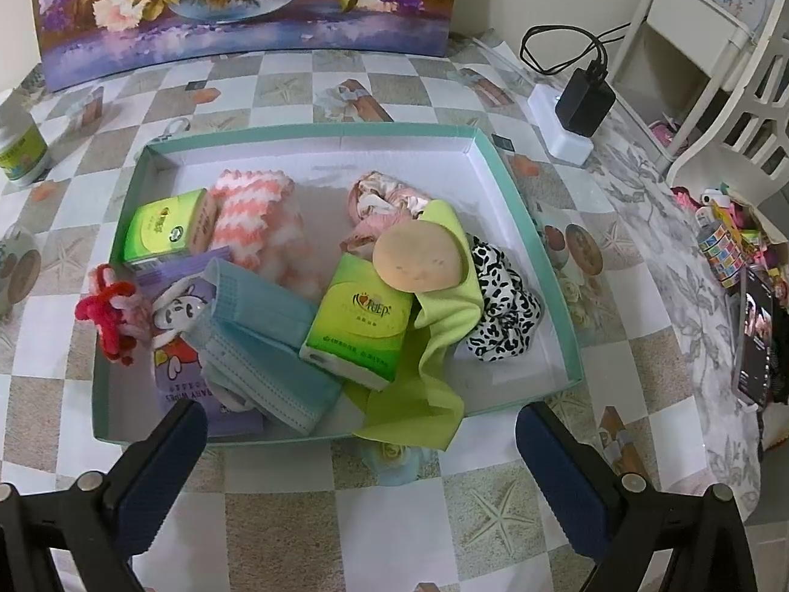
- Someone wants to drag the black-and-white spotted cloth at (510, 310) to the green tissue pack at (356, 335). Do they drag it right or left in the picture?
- left
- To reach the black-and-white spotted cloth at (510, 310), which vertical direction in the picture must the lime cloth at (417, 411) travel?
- up
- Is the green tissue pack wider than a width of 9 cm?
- no
